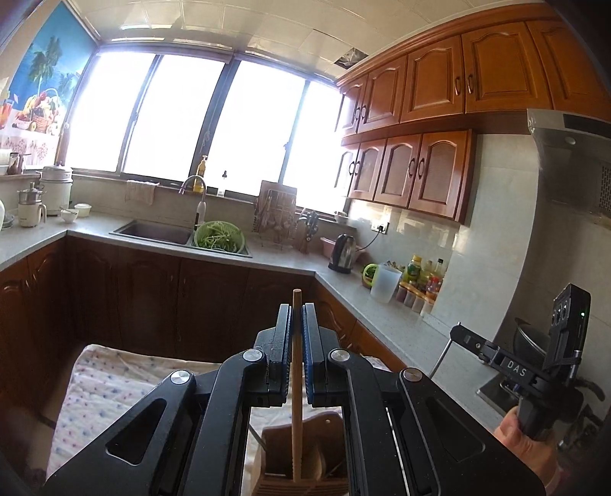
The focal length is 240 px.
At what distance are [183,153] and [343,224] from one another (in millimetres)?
1429

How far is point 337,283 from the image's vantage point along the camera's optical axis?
117.0 cm

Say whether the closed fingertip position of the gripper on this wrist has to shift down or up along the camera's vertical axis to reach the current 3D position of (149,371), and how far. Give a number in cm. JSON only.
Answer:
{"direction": "down", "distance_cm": 21.8}

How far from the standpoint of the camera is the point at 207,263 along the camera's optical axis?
1.105 m

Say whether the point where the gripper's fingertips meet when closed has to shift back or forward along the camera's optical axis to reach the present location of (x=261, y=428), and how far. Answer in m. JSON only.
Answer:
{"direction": "forward", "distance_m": 0.213}

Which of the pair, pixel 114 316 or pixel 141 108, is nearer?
pixel 114 316

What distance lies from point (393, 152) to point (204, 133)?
1350 mm

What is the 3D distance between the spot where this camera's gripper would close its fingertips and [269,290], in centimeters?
113.8

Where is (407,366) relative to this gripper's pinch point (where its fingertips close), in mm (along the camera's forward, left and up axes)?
(468, -347, -321)

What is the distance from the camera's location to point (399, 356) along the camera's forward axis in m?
0.637

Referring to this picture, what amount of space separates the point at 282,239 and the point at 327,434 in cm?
141.9

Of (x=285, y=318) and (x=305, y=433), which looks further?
(x=305, y=433)

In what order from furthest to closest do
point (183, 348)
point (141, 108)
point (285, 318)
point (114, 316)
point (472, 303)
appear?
point (141, 108) > point (183, 348) > point (114, 316) > point (472, 303) > point (285, 318)

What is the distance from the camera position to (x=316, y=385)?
0.228 feet

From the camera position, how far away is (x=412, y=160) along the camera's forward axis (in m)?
1.041

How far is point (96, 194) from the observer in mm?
1228

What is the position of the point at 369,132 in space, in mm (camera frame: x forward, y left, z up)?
(1282, -467, 732)

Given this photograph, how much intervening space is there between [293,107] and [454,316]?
186.4 cm

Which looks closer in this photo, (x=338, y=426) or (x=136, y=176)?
(x=338, y=426)

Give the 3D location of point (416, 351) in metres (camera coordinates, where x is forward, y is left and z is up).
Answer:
(0.642, -0.399, -0.330)

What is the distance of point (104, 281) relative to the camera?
0.937 meters

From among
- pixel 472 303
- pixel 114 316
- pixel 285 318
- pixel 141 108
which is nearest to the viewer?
pixel 285 318

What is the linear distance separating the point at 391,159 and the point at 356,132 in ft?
1.114

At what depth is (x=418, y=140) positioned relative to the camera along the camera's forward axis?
1.005 metres

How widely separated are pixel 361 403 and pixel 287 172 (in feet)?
6.308

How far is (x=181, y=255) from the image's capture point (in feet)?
3.439

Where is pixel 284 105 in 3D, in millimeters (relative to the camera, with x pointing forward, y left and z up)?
(1691, 79, 1206)
